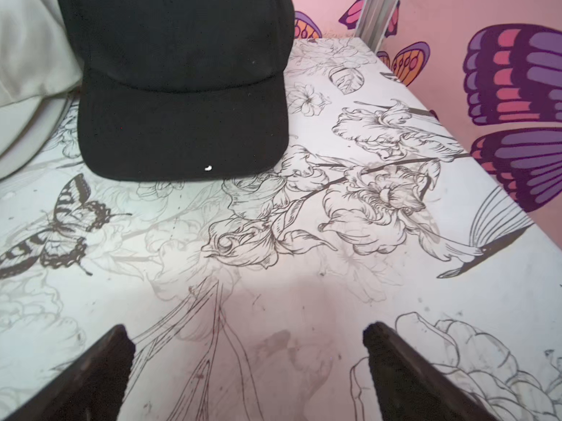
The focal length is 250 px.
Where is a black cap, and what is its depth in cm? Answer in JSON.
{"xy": [185, 51], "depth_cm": 17.6}
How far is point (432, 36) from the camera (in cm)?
32.2
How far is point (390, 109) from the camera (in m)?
0.28
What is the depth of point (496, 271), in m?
0.17
